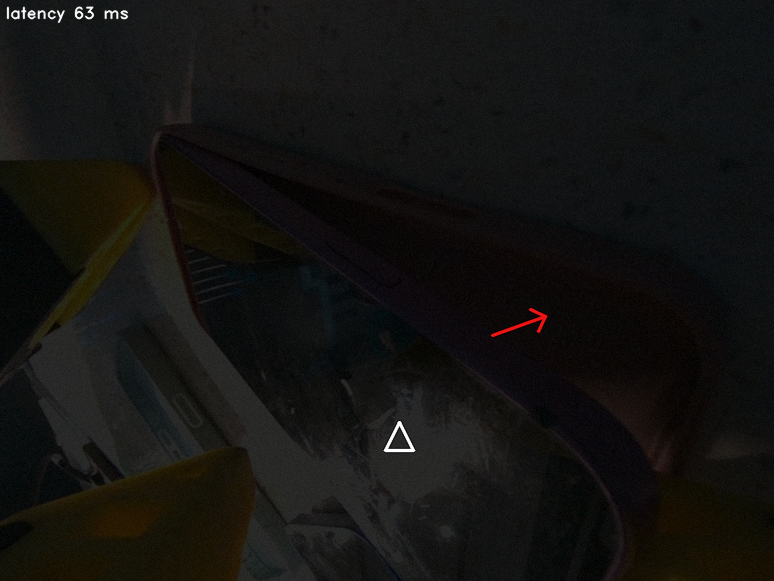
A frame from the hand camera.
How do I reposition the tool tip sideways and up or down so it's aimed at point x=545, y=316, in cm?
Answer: 2.7 right / 3.1 up
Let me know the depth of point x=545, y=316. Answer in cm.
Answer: 8.5
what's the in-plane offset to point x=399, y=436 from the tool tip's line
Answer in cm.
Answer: 0.1 right / 1.1 up
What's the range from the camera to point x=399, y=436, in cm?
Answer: 8.7
